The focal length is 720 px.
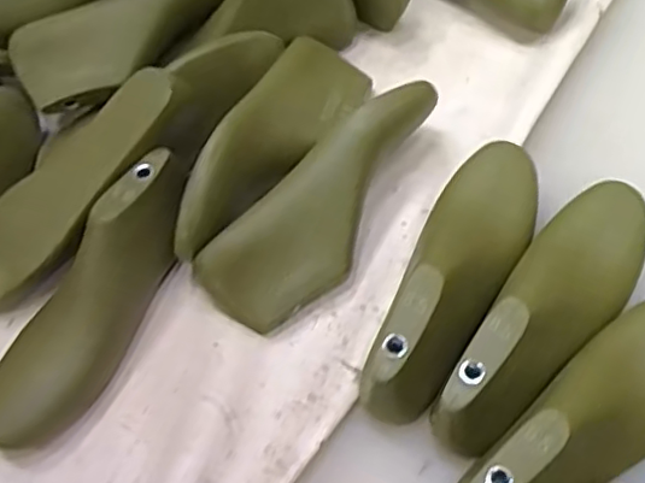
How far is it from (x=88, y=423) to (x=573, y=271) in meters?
0.390

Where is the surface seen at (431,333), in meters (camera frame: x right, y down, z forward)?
(0.074, 0.062, 0.484)

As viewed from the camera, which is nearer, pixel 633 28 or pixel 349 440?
pixel 349 440

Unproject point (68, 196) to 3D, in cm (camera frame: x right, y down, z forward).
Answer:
(-19.9, -3.5, 59.9)

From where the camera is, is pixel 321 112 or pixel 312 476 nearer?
pixel 312 476

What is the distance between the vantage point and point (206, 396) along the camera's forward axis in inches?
21.88

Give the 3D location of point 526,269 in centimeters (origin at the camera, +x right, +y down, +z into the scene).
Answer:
(15.2, 2.1, 52.3)

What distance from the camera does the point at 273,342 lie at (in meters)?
0.586

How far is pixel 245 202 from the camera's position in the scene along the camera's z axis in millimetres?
611

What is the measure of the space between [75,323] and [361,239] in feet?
0.776

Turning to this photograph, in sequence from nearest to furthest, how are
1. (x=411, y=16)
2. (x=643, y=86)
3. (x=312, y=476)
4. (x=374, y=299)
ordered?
(x=312, y=476)
(x=374, y=299)
(x=643, y=86)
(x=411, y=16)

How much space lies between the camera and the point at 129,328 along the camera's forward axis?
0.596m

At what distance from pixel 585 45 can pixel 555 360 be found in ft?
1.135

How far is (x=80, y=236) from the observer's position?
599 mm

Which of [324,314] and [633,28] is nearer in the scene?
[324,314]

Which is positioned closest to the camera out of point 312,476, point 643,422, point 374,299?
point 643,422

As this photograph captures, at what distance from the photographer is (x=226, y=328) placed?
593mm

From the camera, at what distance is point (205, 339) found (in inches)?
23.38

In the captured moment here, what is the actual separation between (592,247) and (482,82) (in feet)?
0.739

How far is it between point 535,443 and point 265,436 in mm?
212

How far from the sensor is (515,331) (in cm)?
46.0

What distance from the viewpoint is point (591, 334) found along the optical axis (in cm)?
50.7

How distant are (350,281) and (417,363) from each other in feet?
0.440
